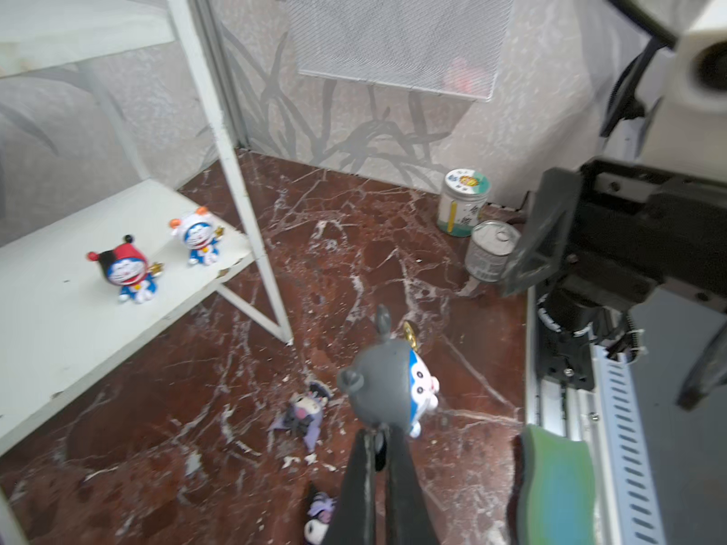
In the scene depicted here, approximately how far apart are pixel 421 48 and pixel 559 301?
0.474m

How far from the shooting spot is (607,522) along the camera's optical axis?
0.945 ft

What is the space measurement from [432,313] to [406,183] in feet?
1.305

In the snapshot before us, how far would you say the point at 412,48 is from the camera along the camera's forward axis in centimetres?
55.7

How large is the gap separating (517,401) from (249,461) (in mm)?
317

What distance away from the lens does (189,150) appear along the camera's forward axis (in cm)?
72.2

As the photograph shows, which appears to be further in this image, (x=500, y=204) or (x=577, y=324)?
(x=500, y=204)

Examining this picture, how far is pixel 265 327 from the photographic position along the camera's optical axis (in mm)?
444

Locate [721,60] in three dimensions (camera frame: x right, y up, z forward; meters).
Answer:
(0.134, 0.074, 0.105)

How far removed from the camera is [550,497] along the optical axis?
27.9 centimetres

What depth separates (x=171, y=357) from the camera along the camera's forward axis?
0.420m

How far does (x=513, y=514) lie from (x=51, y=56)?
0.469 metres

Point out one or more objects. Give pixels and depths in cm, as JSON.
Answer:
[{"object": "tin", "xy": [491, 252], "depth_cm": 45.0}]

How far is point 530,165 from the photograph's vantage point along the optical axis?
0.614 meters

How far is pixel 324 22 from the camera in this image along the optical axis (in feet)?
1.919

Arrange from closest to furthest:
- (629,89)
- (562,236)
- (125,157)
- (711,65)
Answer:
(711,65) → (562,236) → (629,89) → (125,157)

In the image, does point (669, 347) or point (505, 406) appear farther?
point (669, 347)

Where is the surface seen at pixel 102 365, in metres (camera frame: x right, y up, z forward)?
(-0.190, -0.063, 0.236)
